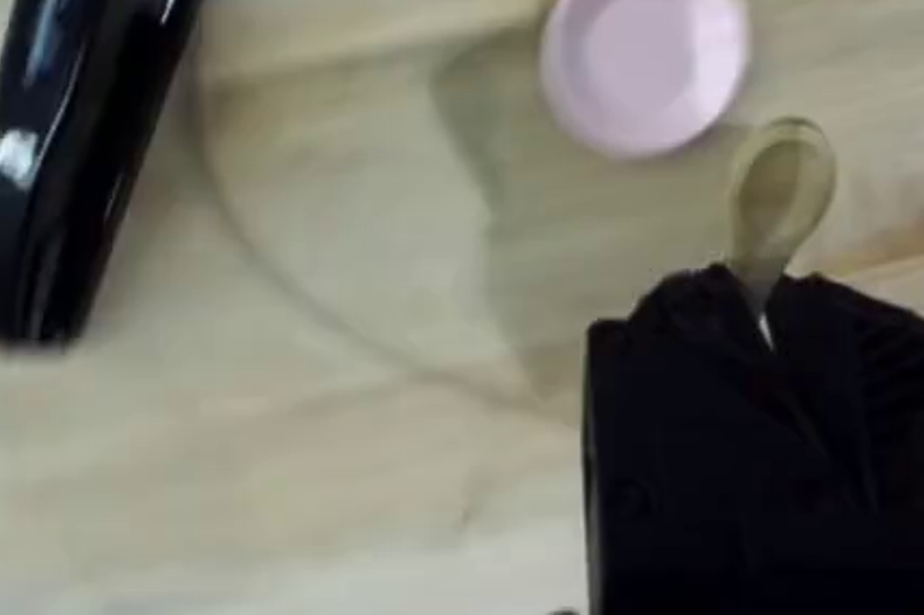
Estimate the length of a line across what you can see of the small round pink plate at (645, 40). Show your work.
Real span ≈ 8.2 cm
Edge pixels: (542, 49), (747, 49)
Apparent span = 747 - 542 = 205 px
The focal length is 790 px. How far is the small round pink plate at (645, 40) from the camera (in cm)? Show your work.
Depth = focal length × real span / apparent span = 790 × 8.2 / 205 = 31.6 cm
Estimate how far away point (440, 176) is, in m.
0.331
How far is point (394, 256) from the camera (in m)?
0.338
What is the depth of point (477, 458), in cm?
36.5
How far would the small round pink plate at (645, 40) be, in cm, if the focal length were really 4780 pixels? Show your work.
Depth = focal length × real span / apparent span = 4780 × 8.2 / 205 = 191.2 cm
